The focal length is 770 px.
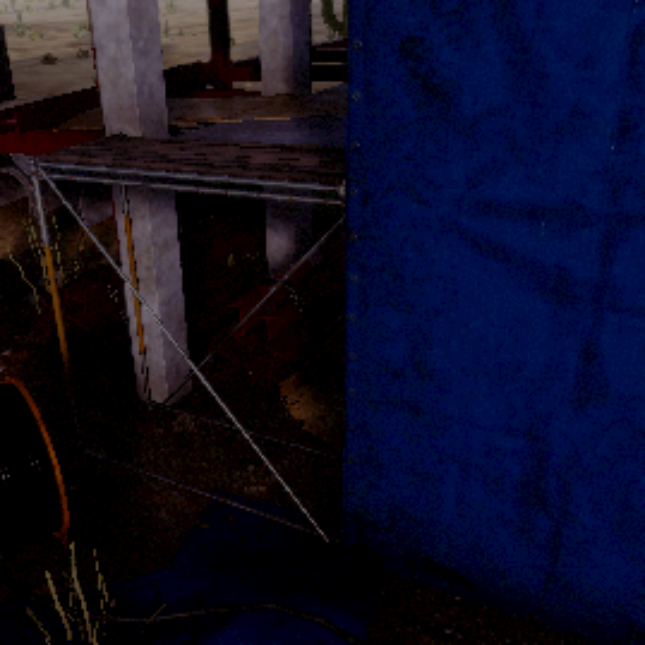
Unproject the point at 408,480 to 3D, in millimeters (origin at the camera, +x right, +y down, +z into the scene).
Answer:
(796, 1565, 7645)

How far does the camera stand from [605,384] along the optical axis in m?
6.45

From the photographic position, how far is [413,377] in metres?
7.20

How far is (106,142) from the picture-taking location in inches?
366

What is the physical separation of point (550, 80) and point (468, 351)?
222 centimetres

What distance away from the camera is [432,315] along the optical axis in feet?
22.6

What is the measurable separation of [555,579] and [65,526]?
4.73m

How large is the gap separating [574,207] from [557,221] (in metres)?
0.15

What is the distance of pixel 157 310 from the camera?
1080cm

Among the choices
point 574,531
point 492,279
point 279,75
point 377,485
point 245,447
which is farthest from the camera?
point 279,75

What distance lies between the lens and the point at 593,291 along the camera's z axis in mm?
6226

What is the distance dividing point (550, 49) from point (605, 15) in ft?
1.23

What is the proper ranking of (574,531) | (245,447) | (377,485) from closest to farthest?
(574,531) → (377,485) → (245,447)

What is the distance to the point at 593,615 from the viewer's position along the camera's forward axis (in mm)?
7250

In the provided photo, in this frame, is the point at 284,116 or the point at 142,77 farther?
the point at 284,116

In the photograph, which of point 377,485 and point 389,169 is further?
point 377,485

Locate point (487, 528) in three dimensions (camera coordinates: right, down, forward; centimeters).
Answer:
(150, 196, 743)

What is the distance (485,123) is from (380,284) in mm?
1605

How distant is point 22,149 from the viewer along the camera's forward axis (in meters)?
11.0

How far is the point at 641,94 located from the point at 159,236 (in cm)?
655

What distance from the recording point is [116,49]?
952 centimetres

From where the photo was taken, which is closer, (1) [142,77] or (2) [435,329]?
(2) [435,329]

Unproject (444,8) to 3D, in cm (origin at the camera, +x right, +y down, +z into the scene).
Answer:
(83, -227, 598)
